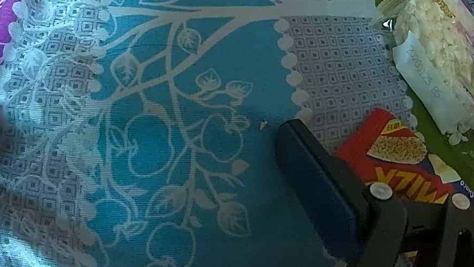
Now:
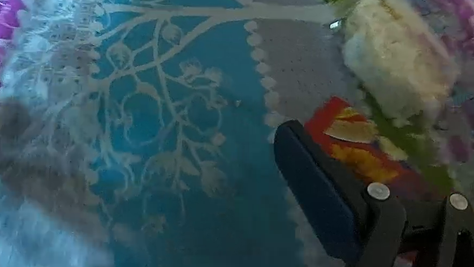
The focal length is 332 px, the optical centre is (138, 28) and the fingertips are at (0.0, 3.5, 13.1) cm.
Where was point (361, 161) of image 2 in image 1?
[408, 185]
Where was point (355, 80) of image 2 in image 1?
[401, 86]
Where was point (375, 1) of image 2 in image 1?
out of view
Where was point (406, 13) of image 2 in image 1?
[456, 8]
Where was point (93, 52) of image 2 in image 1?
[95, 65]
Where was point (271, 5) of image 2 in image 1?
[304, 0]
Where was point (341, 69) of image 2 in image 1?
[385, 74]
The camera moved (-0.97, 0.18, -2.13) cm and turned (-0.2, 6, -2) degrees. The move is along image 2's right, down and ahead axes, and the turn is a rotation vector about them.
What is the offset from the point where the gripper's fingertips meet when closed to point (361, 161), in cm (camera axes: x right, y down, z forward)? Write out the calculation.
In image 1: (408, 185)
Lens distortion: too large to triangulate
Depth by eye ≈ 11.1 cm
Right of the camera ≈ 9.7 cm
Down from the camera ≈ 5.7 cm
From the fingertips = (right, down, depth) − fingertips = (9.7, 5.7, 11.1) − (0.0, 3.5, 13.1) = (9.7, 2.2, -2.0) cm
Between the fingers? no
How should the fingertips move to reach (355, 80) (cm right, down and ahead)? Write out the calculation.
In image 1: (401, 86)
Lens distortion: too large to triangulate
Depth by eye ≈ 14.5 cm
Right of the camera ≈ 11.3 cm
Down from the camera ≈ 2.7 cm
From the fingertips = (right, down, depth) − fingertips = (11.3, 2.7, 14.5) − (0.0, 3.5, 13.1) = (11.3, -0.8, 1.4) cm
Between the fingers? no
